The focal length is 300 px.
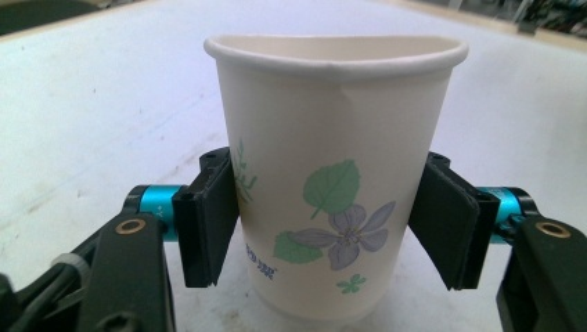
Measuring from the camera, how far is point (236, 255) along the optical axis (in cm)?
13.2

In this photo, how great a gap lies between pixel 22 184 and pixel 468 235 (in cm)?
19.8

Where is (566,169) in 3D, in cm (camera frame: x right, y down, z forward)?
(16.6, 0.2, 18.2)

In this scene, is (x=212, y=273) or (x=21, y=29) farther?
(x=21, y=29)

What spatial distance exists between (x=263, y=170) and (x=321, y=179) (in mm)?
14

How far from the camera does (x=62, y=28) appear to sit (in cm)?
28.9

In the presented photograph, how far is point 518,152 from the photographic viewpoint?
19.1 cm

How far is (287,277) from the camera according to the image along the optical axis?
0.268 feet

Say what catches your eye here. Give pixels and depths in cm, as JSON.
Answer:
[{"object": "flowered paper cup", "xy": [332, 172], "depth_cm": 6.3}]

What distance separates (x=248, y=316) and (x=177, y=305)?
2.8 centimetres

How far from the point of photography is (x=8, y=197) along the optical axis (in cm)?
14.8

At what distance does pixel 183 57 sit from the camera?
0.259 metres

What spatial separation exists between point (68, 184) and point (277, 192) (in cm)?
14.1

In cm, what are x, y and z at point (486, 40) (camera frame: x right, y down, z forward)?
(21.0, -13.6, 32.4)

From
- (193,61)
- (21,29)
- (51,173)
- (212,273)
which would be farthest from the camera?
(21,29)

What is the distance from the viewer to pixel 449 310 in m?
0.119

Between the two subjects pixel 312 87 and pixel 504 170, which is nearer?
pixel 312 87

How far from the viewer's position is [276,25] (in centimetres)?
31.9
